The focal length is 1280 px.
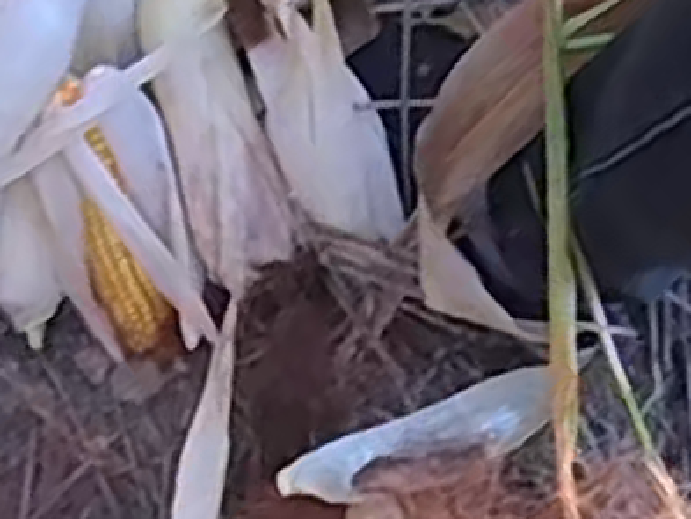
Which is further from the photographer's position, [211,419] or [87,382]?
[87,382]

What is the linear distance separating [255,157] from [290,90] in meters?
0.044

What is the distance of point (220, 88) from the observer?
2.438 ft

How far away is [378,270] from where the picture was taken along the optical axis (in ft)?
2.250

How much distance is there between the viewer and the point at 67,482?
2.502ft

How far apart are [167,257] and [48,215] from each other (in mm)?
73

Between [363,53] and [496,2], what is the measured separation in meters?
0.105

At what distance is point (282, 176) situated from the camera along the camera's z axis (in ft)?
2.441

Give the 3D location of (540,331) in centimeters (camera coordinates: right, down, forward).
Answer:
(9.6, 3.6, 63.4)

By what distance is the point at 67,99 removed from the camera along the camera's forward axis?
738 millimetres

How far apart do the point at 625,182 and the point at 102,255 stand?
0.331m

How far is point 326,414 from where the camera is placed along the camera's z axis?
71.8 cm

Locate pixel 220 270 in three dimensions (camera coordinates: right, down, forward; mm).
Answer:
(-72, 6, 732)

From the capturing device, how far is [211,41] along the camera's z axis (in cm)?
74.4

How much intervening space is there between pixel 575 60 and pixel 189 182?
24.4 cm

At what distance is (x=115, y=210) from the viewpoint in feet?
2.390

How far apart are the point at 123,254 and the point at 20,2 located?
6.01 inches

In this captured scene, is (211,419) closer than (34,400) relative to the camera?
Yes

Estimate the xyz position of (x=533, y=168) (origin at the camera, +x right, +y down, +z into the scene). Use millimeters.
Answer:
(95, -46, 643)

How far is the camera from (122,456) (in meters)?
0.763
